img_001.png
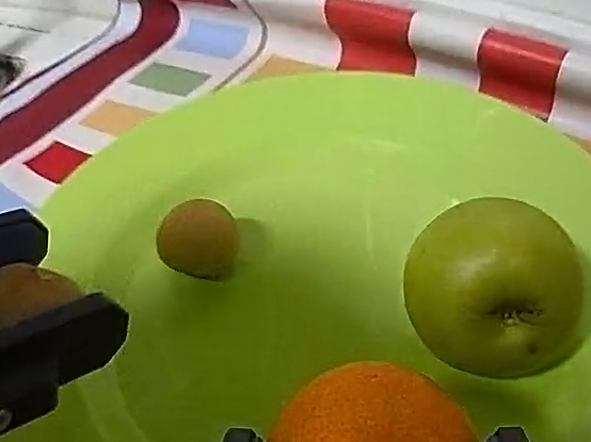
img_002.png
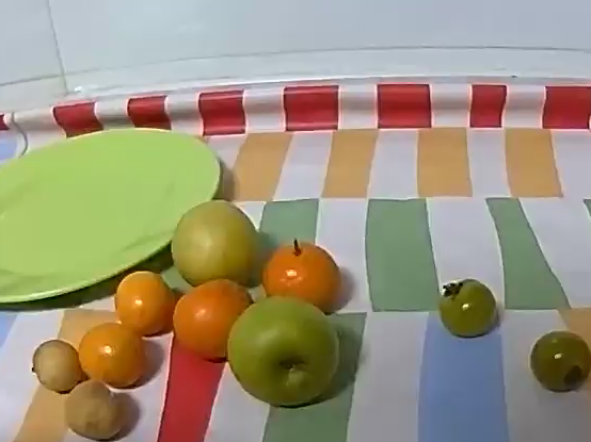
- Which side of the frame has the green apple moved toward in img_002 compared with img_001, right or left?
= left
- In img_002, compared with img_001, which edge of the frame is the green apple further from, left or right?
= right
